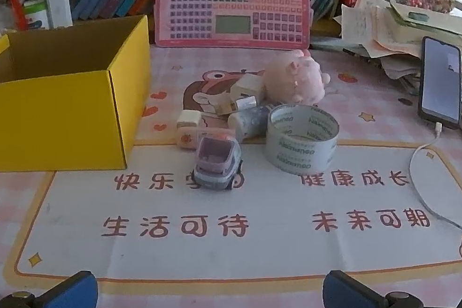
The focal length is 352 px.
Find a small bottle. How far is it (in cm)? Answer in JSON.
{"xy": [251, 122], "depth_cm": 40.6}
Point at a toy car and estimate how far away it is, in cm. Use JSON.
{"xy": [218, 162], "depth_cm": 34.3}
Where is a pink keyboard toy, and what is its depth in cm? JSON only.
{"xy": [232, 0], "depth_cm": 64.0}
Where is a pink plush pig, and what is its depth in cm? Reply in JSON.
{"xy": [296, 75], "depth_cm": 40.3}
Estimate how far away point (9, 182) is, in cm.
37.0
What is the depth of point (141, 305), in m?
0.262
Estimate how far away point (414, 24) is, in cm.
49.9
